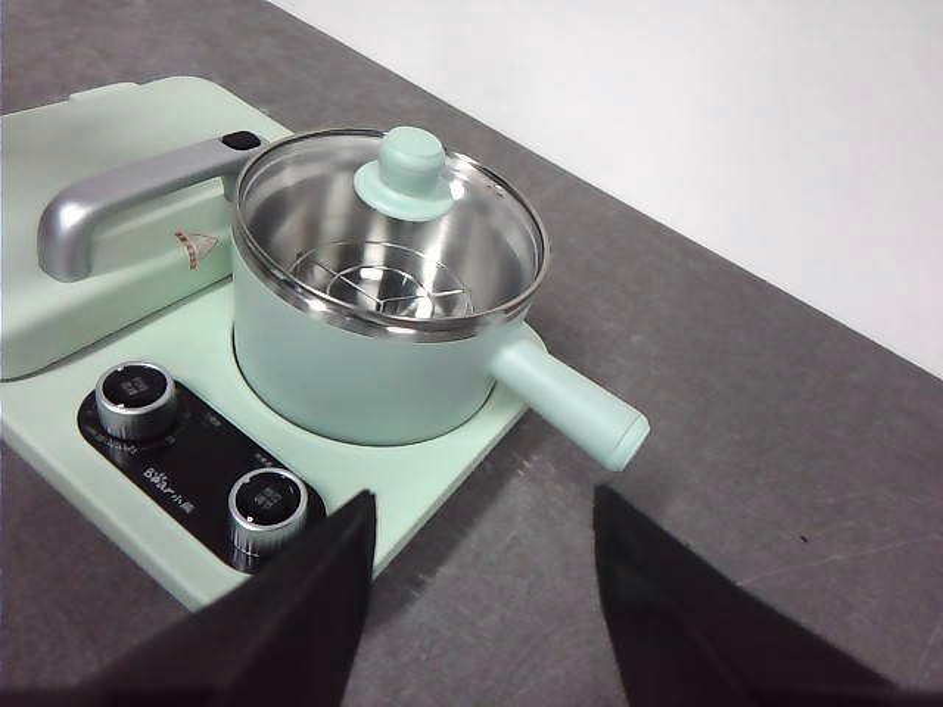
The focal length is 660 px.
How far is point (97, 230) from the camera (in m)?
0.328
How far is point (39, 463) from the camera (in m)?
0.302
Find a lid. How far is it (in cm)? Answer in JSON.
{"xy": [385, 234], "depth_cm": 37.9}
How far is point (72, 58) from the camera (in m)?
0.618
